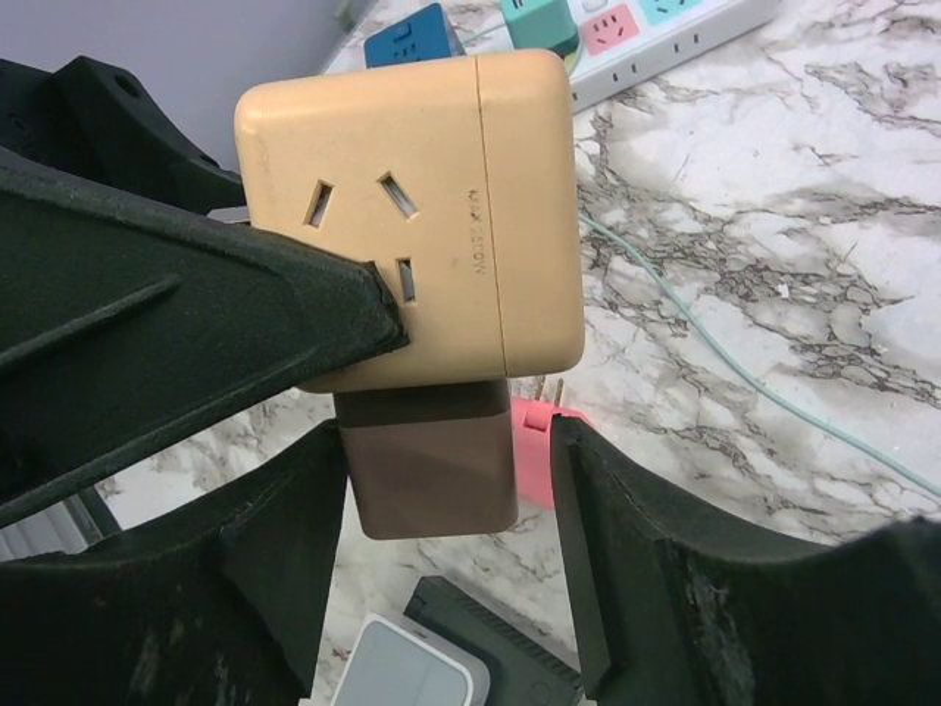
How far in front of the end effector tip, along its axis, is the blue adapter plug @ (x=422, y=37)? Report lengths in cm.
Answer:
31.4
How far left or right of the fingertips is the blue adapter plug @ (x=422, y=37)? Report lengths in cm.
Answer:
left 2.6
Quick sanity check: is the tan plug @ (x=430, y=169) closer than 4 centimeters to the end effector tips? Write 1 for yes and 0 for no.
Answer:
0
